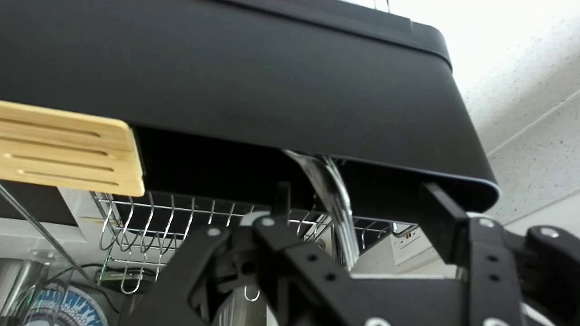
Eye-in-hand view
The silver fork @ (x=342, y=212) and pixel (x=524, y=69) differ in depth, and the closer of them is the silver fork @ (x=342, y=212).
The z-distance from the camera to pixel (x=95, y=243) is 811 millimetres.
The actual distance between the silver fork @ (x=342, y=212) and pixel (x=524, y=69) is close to 327 millimetres.
